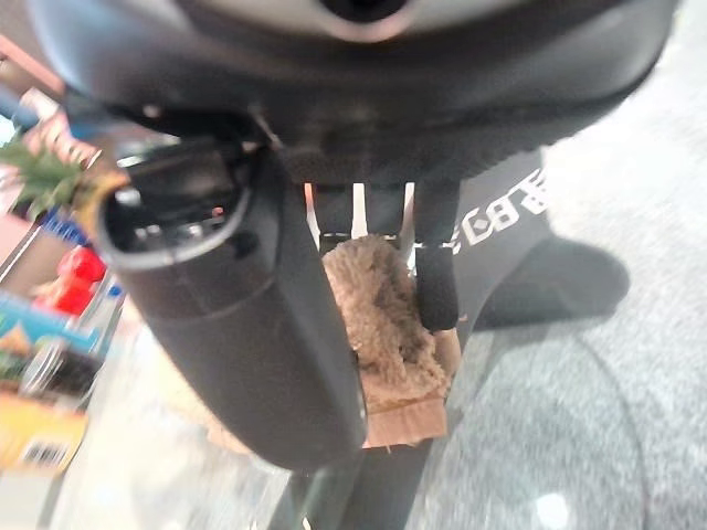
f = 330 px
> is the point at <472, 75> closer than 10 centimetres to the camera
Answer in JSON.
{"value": true}
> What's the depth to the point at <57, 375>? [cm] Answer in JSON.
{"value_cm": 43.8}
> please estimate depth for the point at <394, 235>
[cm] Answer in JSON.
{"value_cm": 13.0}
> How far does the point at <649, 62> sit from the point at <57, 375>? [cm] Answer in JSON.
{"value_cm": 60.3}
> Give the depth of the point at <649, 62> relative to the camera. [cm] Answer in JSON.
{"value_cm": 4.7}
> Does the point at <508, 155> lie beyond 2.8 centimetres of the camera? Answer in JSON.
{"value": true}
